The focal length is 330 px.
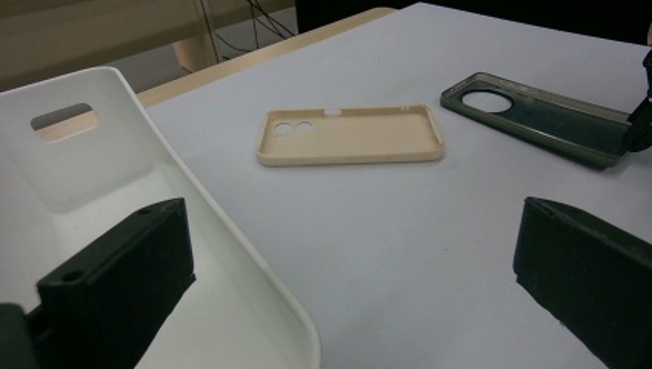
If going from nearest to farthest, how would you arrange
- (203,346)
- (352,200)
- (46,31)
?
(203,346) < (352,200) < (46,31)

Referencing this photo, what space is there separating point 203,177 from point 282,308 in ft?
0.667

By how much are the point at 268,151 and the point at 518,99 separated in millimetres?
272

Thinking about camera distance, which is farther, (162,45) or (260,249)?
(162,45)

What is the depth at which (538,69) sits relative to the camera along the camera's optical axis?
1.342ft

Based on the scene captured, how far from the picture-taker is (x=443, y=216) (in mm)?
248

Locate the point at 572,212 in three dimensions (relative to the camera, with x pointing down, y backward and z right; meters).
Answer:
(0.006, -0.076, 0.057)

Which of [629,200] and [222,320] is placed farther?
[629,200]

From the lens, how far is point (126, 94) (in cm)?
23.5

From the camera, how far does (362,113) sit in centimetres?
35.1

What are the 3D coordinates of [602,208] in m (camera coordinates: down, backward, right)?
(0.017, -0.246, 0.206)

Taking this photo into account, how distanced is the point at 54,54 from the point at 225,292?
1602mm

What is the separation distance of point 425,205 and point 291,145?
137 millimetres

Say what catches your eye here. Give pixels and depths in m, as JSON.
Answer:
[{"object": "bin", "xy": [122, 194], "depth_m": 0.281}]

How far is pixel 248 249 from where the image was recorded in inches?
4.74

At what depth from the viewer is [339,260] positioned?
8.80 inches

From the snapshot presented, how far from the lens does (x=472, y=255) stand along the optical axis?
222mm

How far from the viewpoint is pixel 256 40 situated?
2.220m
